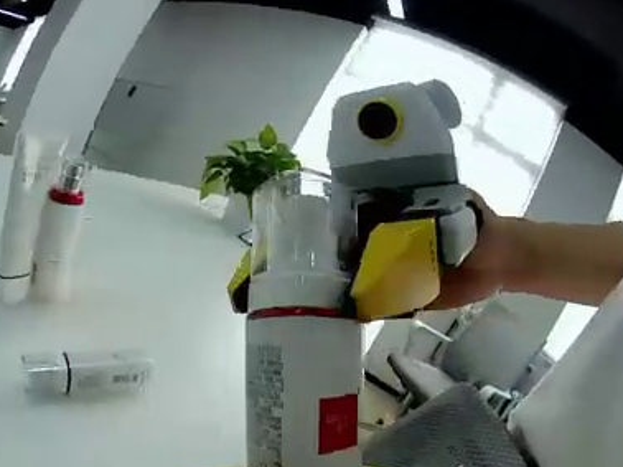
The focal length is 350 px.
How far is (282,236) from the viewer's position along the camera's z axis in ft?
0.305

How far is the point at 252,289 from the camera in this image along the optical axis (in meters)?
0.092

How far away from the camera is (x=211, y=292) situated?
573 millimetres

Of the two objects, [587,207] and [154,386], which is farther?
[587,207]

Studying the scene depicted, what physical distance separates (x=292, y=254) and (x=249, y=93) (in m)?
2.984

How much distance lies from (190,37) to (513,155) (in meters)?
3.042

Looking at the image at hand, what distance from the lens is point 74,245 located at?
330mm

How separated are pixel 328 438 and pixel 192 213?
43.89 inches

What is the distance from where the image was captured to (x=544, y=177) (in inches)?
89.73

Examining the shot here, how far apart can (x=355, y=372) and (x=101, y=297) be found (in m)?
0.404

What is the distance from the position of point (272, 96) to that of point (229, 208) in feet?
6.179

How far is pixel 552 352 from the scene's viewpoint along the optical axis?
204.8cm

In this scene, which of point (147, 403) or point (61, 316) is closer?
point (147, 403)

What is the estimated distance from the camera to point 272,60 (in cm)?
275.2

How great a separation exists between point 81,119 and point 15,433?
2.898 meters

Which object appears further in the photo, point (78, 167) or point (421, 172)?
point (78, 167)

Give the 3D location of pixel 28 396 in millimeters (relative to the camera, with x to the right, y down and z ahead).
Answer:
(-224, 114, 184)

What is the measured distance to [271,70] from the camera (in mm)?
2749

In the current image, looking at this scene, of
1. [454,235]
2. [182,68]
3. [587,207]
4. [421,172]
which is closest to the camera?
[454,235]

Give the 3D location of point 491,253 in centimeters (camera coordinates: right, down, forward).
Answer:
(12.3, 0.8, 21.5)

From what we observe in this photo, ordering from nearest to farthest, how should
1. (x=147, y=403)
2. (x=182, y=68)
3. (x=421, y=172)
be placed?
(x=421, y=172) → (x=147, y=403) → (x=182, y=68)

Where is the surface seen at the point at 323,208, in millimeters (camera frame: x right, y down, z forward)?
(3, -7, 96)

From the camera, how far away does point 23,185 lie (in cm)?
24.7
